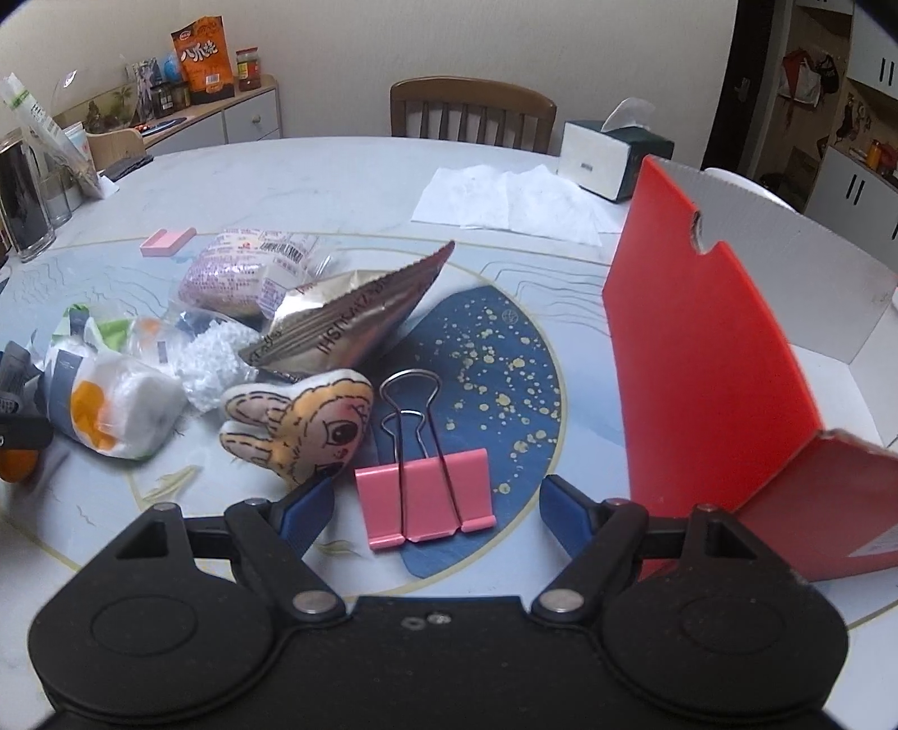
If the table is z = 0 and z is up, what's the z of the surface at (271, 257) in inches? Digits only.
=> 1.4
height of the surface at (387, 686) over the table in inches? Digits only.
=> 4.1
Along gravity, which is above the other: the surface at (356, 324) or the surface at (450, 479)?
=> surface at (356, 324)
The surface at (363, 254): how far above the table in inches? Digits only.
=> 0.0
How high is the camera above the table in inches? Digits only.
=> 6.3
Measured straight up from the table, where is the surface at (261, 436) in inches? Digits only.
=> 1.6
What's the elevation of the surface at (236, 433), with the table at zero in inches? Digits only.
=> 1.6
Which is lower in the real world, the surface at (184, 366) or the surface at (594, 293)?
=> surface at (594, 293)
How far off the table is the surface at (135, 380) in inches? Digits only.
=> 1.4
